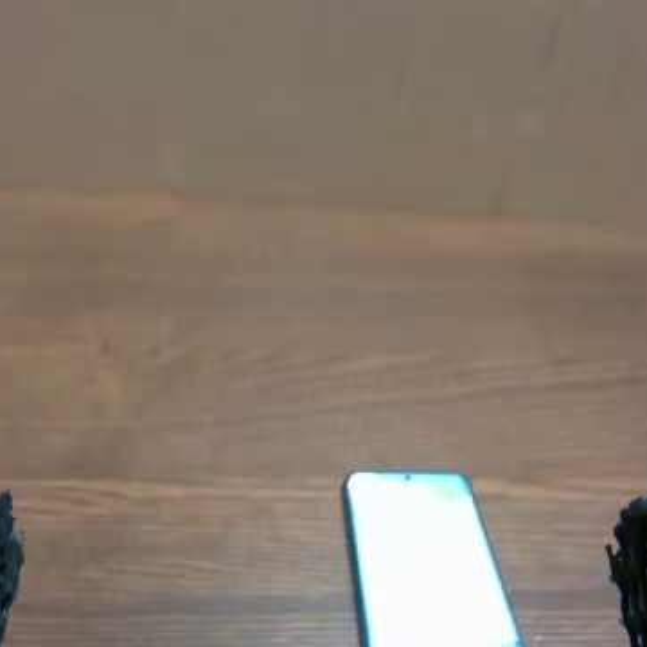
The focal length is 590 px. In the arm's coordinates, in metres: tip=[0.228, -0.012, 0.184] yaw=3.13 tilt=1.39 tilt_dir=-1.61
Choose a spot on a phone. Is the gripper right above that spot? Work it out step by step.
Phone: pixel (430, 584)
Where the gripper would land: below the image
Error right in the image ≈ 0.091 m
Error up in the image ≈ 0.102 m
Image right, in the arm's axes = (cos(yaw), sin(yaw)) = (cos(3.13), sin(3.13)) = (-1.000, 0.012)
Image up, in the arm's axes = (-sin(yaw), cos(yaw)) = (-0.012, -1.000)
Move = error right × image right + error up × image up = 0.091 × (-1.000, 0.012) + 0.102 × (-0.012, -1.000) = (-0.092, -0.101) m
New position = tip + move = (0.228, -0.012) + (-0.092, -0.101) = (0.136, -0.113) m
Length of the move = √((-0.092)² + (-0.101)²) = 0.137 m
Lined up (within 0.02 m)? 0.137 ≥ 0.02, so no
